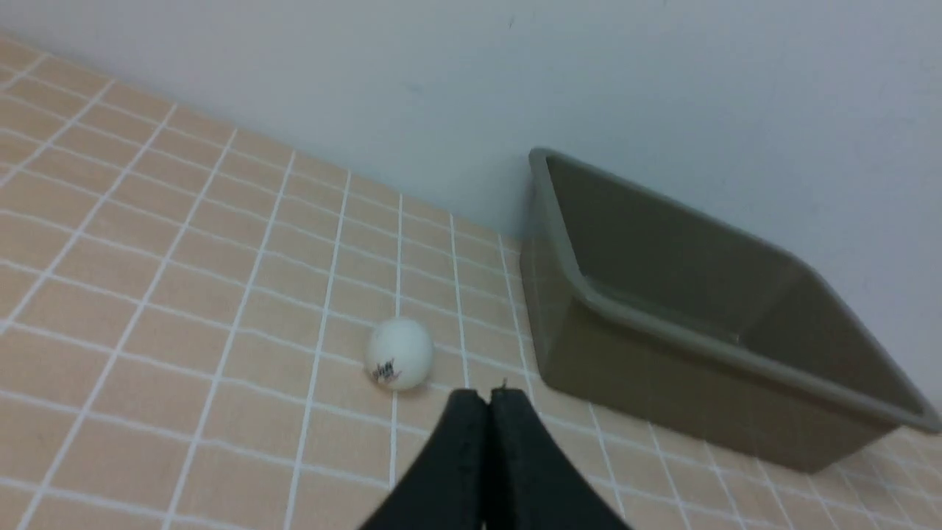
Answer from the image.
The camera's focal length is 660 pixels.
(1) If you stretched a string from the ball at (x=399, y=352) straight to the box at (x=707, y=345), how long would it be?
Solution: 7.3 in
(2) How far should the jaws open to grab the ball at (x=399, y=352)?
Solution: 1.5 in
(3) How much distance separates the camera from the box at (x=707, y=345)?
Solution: 15.8 in
